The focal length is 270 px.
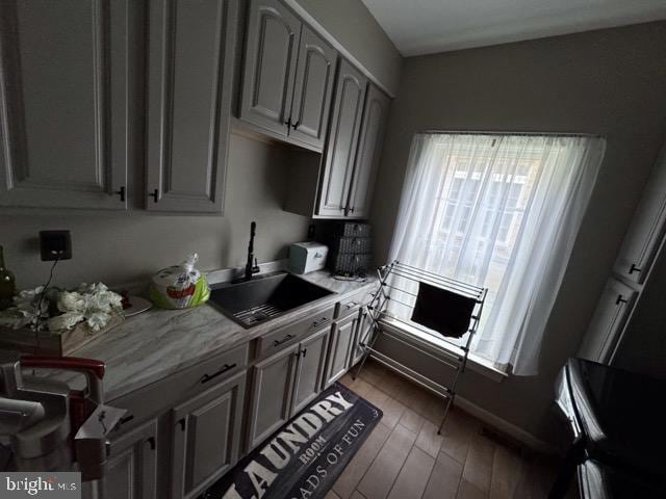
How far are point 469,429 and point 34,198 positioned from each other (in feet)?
8.67

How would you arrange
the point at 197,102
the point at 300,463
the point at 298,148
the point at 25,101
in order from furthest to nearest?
the point at 298,148, the point at 300,463, the point at 197,102, the point at 25,101

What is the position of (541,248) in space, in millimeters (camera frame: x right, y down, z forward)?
(1342, -3, 1739)

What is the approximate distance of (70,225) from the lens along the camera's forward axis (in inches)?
41.8

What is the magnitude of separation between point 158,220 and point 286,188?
85 cm

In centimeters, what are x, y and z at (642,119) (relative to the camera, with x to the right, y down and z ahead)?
(171, -72, 149)

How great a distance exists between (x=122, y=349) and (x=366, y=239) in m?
1.80

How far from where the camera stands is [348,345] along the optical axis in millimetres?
2088

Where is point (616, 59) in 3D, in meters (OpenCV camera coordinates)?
(1.61, -1.08, 1.54)

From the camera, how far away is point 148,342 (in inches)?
38.9

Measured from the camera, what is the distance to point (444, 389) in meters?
2.12

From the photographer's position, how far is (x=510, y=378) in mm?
1954

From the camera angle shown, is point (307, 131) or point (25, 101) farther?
point (307, 131)

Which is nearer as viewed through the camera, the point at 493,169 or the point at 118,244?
the point at 118,244

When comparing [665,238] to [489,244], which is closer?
[665,238]

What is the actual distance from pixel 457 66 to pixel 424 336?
6.93ft

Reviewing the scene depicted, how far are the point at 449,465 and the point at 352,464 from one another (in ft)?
2.05

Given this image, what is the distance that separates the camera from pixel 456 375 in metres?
2.12

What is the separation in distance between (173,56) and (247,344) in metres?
1.13

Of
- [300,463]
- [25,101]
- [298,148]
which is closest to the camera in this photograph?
[25,101]

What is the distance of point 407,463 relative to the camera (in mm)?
1654

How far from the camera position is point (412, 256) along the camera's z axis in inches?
89.4

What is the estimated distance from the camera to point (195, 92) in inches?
39.6
